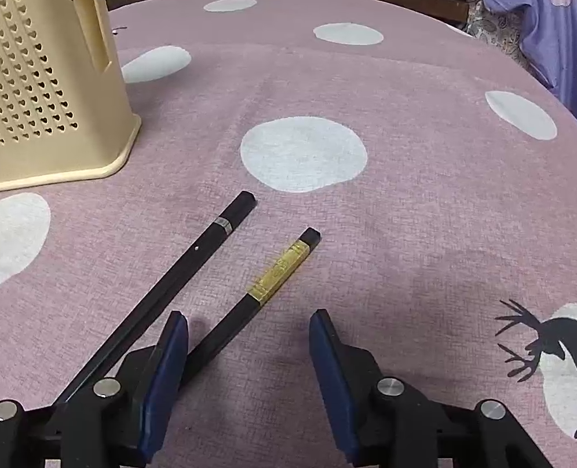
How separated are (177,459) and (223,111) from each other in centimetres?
19.8

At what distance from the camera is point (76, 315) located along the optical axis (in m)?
0.13

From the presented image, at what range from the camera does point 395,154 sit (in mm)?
192

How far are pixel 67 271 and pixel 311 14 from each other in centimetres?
36.5

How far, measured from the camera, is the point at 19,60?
0.391 feet

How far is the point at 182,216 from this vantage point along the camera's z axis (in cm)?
16.5

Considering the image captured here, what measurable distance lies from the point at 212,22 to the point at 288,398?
1.253 feet

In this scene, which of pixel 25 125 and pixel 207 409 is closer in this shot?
pixel 207 409

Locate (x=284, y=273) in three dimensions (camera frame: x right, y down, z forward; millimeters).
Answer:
(-2, 16, 143)

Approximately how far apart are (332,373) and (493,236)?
11.8 cm

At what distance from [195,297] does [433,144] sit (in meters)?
0.16

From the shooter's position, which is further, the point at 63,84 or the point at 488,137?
the point at 488,137

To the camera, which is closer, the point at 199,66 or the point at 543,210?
the point at 543,210

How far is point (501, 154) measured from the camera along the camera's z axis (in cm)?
19.5

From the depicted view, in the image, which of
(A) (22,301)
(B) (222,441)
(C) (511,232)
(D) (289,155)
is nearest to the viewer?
(B) (222,441)

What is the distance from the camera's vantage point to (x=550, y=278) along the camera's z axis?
0.14 meters

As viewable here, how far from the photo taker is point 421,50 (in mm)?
290

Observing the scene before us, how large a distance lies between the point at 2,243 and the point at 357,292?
19.1cm

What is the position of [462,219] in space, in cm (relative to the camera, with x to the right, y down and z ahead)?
(8.7, -0.7, 16.2)

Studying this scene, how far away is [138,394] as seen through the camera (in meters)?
0.07

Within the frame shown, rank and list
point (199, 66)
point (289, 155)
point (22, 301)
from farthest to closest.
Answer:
point (199, 66)
point (289, 155)
point (22, 301)

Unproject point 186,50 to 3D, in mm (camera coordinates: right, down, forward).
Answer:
(-92, -173, 293)

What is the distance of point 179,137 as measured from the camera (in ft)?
0.67
